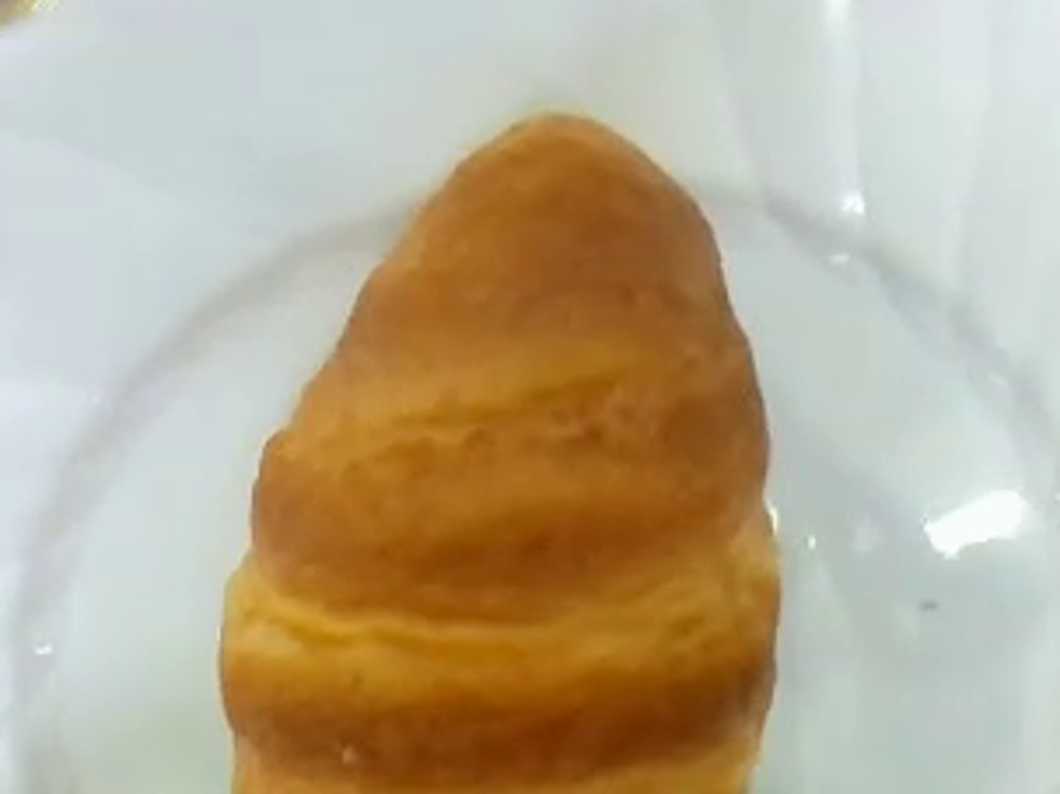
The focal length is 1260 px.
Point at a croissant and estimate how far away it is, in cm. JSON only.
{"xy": [498, 662], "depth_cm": 10.9}
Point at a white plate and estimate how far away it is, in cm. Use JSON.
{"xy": [1058, 278], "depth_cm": 12.7}
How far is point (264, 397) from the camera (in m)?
0.138
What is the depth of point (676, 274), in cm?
11.2
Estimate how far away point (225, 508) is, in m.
0.144
